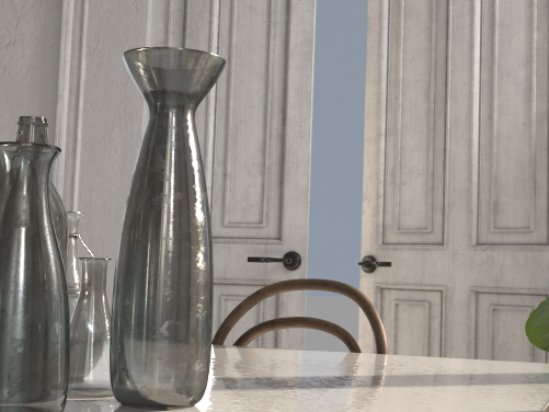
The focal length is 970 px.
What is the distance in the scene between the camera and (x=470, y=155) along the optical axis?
13.2 ft

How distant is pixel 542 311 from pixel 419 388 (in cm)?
229

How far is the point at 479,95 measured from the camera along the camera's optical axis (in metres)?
4.04

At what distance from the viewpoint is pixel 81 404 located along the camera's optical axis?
3.46ft

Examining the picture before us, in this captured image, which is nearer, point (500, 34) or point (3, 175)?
point (3, 175)

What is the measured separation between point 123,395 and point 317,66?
4461 cm

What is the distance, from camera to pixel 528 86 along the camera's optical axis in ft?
12.7

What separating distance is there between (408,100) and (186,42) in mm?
1018

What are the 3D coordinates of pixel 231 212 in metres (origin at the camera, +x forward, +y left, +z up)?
(4.22, 0.18, -0.03)

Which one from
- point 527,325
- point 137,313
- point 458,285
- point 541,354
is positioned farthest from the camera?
point 458,285

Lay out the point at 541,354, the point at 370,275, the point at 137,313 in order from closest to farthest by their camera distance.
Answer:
the point at 137,313 < the point at 541,354 < the point at 370,275

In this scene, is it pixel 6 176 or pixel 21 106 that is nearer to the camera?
pixel 6 176

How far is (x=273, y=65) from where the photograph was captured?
421 centimetres

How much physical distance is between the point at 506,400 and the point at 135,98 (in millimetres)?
3402

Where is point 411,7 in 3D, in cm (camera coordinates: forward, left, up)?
(432, -62, 89)

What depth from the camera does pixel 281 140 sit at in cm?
416

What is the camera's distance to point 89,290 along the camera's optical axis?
1.14 meters

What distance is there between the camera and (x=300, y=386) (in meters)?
1.28

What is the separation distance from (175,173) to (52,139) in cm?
360

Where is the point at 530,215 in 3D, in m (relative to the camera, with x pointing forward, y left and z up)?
(3.82, -1.02, -0.04)

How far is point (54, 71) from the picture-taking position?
4.55 m

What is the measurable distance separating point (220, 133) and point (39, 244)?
134 inches

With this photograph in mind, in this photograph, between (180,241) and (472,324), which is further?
(472,324)
